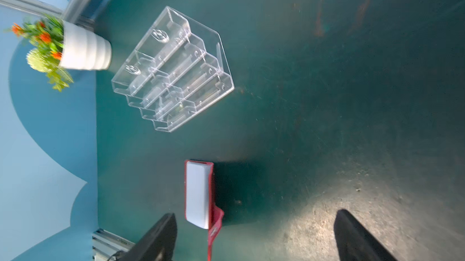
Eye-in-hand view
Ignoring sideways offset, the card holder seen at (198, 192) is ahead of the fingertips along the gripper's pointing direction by 17.5 centimeters.
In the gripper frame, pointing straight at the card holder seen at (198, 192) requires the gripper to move down.
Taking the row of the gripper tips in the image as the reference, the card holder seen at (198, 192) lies above it.
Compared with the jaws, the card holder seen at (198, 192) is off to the left.
